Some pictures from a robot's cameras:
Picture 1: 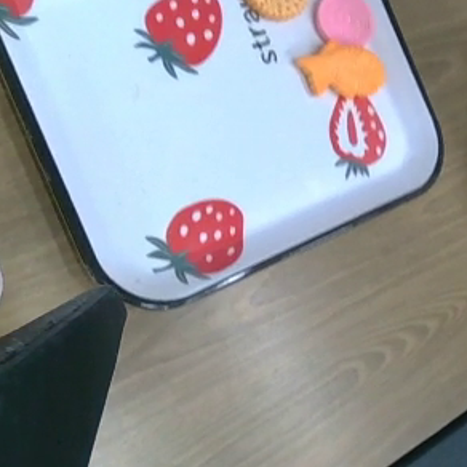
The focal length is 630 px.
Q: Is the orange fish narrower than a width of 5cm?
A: yes
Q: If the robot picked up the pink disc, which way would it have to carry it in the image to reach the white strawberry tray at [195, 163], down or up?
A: down
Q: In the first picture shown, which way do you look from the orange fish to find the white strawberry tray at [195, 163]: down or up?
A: down
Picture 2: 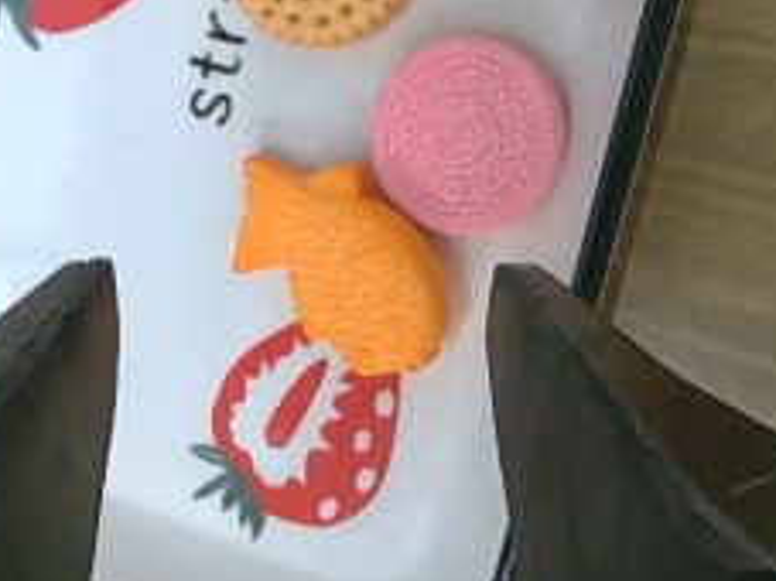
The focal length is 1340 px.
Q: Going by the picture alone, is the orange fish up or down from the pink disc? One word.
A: down
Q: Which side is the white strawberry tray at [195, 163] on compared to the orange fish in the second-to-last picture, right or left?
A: left
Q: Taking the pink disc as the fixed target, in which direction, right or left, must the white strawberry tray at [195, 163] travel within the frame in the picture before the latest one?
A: right
